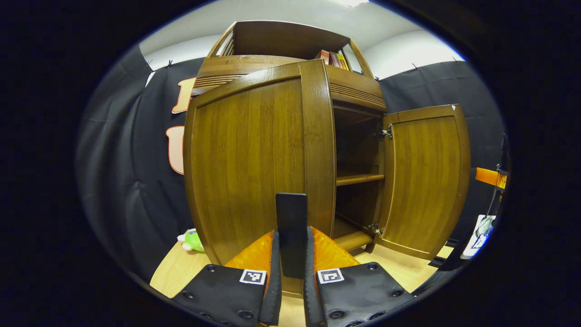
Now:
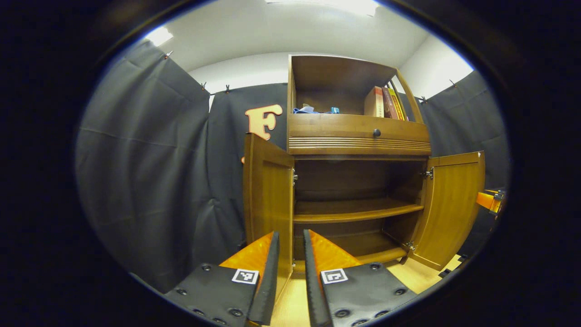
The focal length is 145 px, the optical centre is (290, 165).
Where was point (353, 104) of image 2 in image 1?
hidden
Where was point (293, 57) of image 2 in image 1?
[238, 23]
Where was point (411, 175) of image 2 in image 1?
[363, 140]
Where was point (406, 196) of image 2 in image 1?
[357, 166]
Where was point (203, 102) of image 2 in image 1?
[143, 77]
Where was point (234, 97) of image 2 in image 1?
[173, 71]
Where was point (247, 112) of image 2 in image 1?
[180, 83]
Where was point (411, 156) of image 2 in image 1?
[361, 108]
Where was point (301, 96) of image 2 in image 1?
hidden
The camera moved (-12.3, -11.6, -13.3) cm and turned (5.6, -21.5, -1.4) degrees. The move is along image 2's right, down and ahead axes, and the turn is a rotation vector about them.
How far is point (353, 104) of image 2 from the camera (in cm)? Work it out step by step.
Match in image 1: hidden, so can't triangulate
Depth by eye ≈ 86.9 cm
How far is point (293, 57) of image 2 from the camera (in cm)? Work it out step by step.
Match in image 1: (238, 23)
Lens distortion: too large to triangulate
Depth by eye ≈ 57.4 cm
